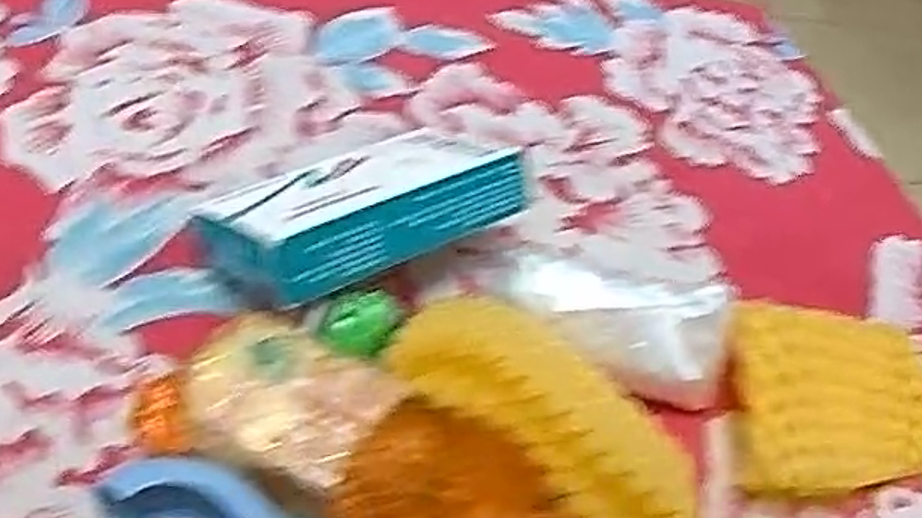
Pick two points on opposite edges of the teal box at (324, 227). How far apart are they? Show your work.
True size ≈ 9.5 cm
Edges: (214, 266), (521, 158)
Size in the image = √((521 - 214)² + (266 - 158)²) = 325 px
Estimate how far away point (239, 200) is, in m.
0.262
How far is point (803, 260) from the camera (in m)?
0.334
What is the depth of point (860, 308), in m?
0.323
